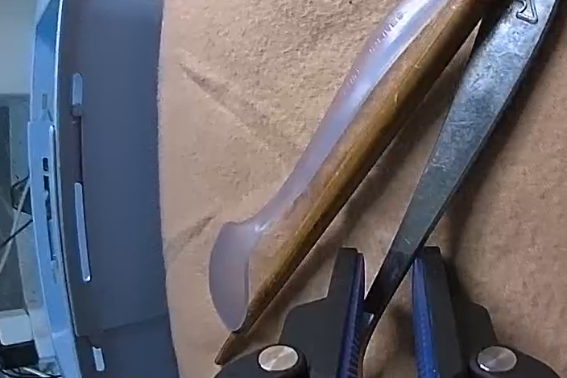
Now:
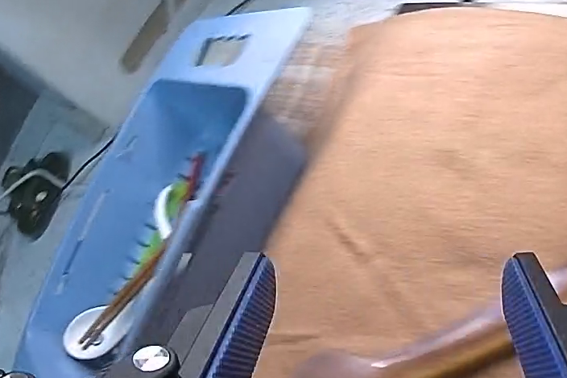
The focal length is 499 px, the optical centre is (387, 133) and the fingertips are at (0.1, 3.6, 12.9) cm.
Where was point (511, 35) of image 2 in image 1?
out of view
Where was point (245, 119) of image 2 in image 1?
[58, 13]
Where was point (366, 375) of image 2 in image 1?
[258, 248]
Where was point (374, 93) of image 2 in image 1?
out of view
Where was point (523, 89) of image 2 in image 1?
out of view
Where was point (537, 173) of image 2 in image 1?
out of view
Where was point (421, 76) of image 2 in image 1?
out of view
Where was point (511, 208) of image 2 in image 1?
out of view
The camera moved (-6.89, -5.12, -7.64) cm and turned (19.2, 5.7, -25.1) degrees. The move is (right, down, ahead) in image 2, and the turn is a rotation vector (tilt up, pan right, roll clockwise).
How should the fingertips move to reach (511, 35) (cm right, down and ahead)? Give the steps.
In image 1: out of view, so can't triangulate
Depth ≈ 27.5 cm
Right of the camera ≈ 7.1 cm
Down from the camera ≈ -5.6 cm
From the fingertips = (right, down, depth) - fingertips = (7.1, -5.6, 27.5) - (0.1, 3.6, 12.9) = (7.0, -9.2, 14.6) cm
Would the fingertips close on that exact spot? no
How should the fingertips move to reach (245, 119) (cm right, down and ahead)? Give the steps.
In image 1: (58, 13)
Lens distortion: too large to triangulate
Depth ≈ 27.5 cm
Right of the camera ≈ -8.1 cm
Down from the camera ≈ -0.8 cm
From the fingertips = (right, down, depth) - fingertips = (-8.1, -0.8, 27.5) - (0.1, 3.6, 12.9) = (-8.2, -4.4, 14.6) cm
Would the fingertips close on that exact spot? no
